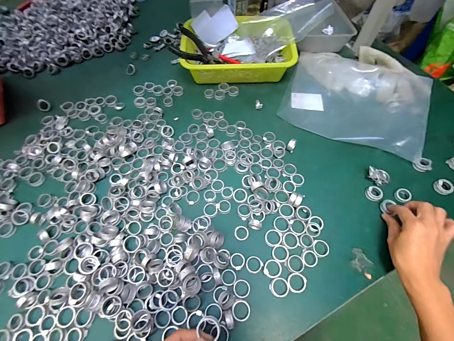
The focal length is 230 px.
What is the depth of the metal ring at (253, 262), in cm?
36.4
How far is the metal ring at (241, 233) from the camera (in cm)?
39.0
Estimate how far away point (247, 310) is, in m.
0.333
